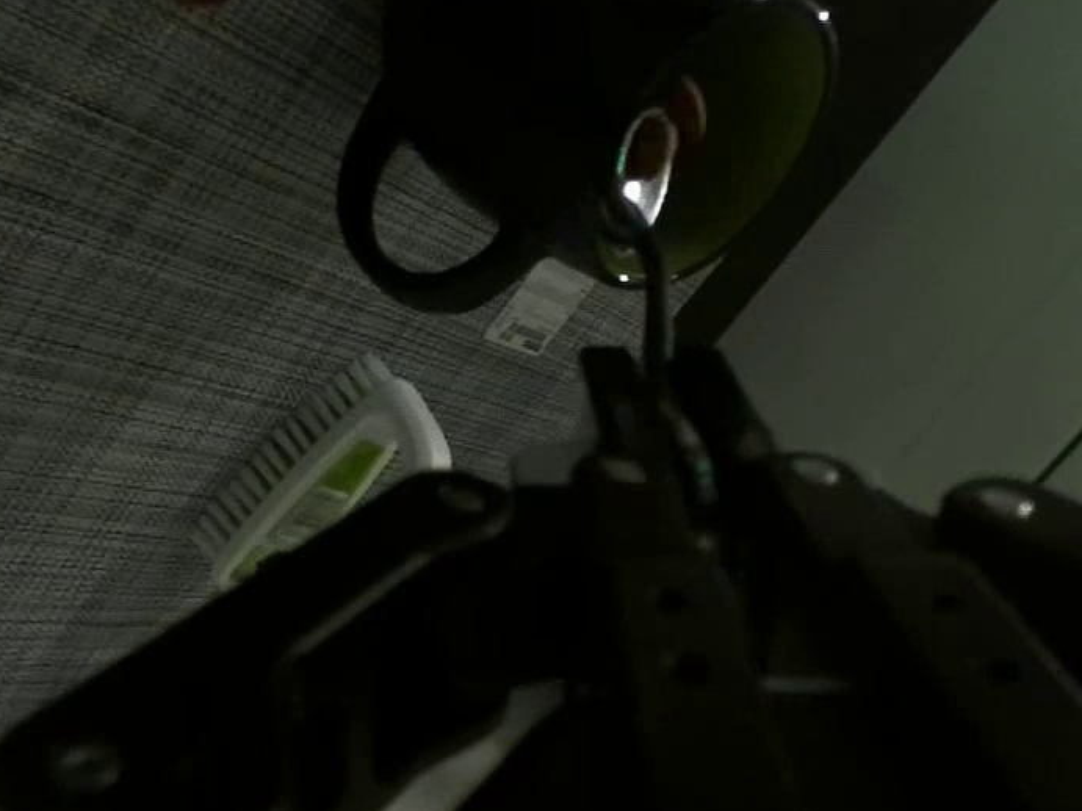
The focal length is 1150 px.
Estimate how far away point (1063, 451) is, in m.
0.59
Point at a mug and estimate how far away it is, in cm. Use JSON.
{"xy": [600, 22], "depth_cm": 27.0}
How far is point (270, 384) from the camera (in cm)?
41.5
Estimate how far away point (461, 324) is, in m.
0.46
